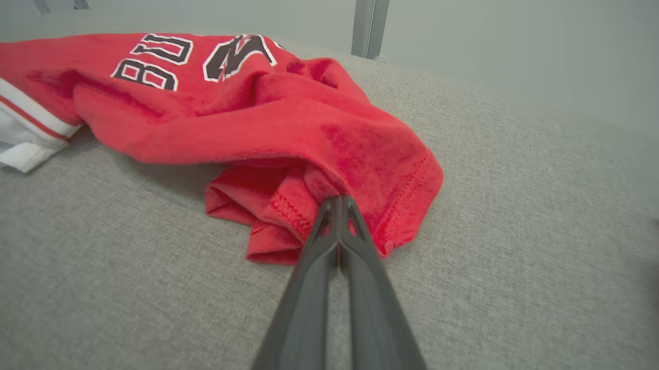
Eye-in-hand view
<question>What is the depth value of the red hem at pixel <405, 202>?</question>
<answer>Roughly 0.130 metres.</answer>
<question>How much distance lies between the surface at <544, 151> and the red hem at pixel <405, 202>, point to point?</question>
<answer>Roughly 0.166 metres.</answer>
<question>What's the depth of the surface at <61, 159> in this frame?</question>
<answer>Roughly 0.169 metres.</answer>
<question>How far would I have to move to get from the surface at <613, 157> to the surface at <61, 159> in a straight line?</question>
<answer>Roughly 0.445 metres.</answer>
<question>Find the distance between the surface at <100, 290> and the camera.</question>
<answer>Roughly 0.121 metres.</answer>
